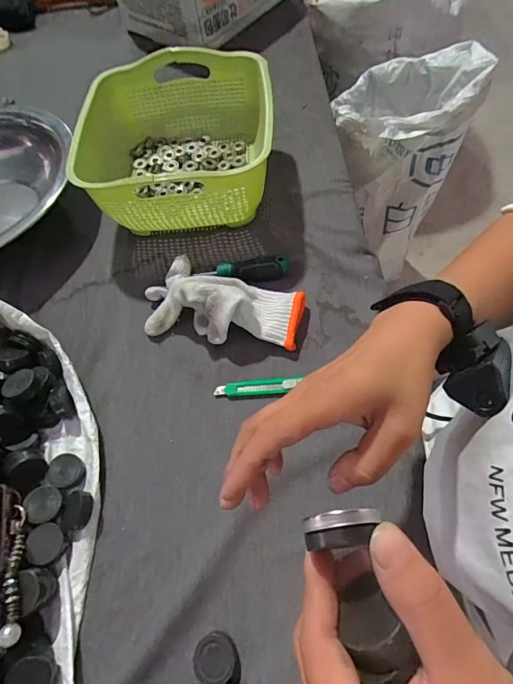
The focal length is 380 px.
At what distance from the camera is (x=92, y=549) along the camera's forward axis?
0.352m

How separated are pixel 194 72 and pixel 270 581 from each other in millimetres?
628

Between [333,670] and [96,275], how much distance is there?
0.472 metres

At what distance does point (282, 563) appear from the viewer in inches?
13.09

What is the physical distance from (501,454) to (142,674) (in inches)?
12.40

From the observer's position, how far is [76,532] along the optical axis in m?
0.354

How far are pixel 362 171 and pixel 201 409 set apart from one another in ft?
1.967

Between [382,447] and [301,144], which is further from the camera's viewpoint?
[301,144]

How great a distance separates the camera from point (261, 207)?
1.722 ft

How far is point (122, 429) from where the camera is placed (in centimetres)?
40.3

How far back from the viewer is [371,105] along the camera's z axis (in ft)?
2.602

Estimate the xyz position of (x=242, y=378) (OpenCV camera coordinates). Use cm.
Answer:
(-1.6, 4.0, 42.3)

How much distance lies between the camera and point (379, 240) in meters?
0.928

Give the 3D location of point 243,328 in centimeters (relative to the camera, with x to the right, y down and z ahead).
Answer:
(-1.4, -1.5, 43.0)

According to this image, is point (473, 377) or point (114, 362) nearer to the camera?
point (473, 377)

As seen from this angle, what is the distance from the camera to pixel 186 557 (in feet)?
1.123

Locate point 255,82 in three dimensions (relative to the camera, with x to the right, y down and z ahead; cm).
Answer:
(-0.1, -35.5, 52.6)

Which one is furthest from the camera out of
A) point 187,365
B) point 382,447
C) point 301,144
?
point 301,144

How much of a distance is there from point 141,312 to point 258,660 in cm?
36.4

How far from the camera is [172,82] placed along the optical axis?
552 millimetres

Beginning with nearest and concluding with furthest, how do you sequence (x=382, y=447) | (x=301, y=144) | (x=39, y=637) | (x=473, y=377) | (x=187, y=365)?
(x=382, y=447), (x=473, y=377), (x=39, y=637), (x=187, y=365), (x=301, y=144)

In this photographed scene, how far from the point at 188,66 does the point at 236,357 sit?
0.419 meters
